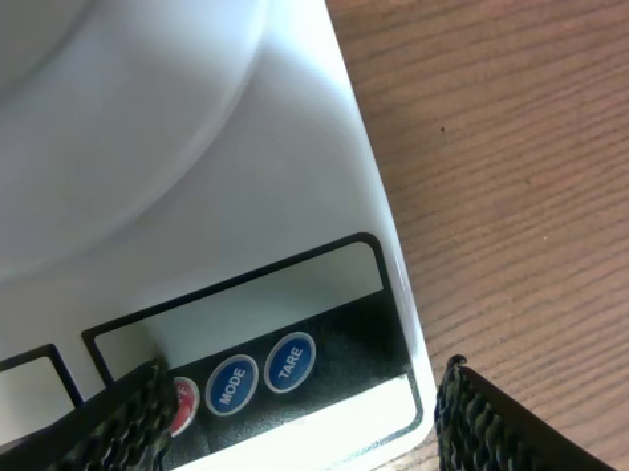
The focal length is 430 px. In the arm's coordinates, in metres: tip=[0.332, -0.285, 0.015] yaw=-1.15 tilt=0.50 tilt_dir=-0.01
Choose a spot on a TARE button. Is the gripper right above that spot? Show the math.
TARE button: at (289, 361)
Where the gripper would land: (298, 381)
Gap right in the image ≈ -0.002 m
Gap up in the image ≈ 0.005 m
Image right, in the arm's axes = (cos(yaw), sin(yaw)) = (cos(-1.15), sin(-1.15)) = (0.408, -0.913)
Image up, in the arm's axes = (-sin(yaw), cos(yaw)) = (0.913, 0.408)
Move = gap right * image right + gap up * image up = -0.002 * (0.408, -0.913) + 0.005 * (0.913, 0.408) = (0.004, 0.004) m
New position = tip + move = (0.332, -0.285) + (0.004, 0.004) = (0.336, -0.281) m
Length of the move = sqrt(0.004^2 + 0.004^2) = 0.006 m
Lined up (within 0.02 m)? 0.006 < 0.02, so yes
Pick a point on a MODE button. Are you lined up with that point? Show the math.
MODE button: at (232, 386)
Where the gripper would land: (298, 381)
Gap right in the image ≈ -0.015 m
Gap up in the image ≈ 0.000 m
Image right, in the arm's axes = (cos(yaw), sin(yaw)) = (cos(-1.15), sin(-1.15)) = (0.408, -0.913)
Image up, in the arm's axes = (-sin(yaw), cos(yaw)) = (0.913, 0.408)
Move = gap right * image right + gap up * image up = -0.015 * (0.408, -0.913) + 0.000 * (0.913, 0.408) = (-0.006, 0.014) m
New position = tip + move = (0.332, -0.285) + (-0.006, 0.014) = (0.326, -0.271) m
Length of the move = sqrt((-0.006)^2 + 0.014^2) = 0.015 m
Lined up (within 0.02 m)? 0.015 < 0.02, so yes
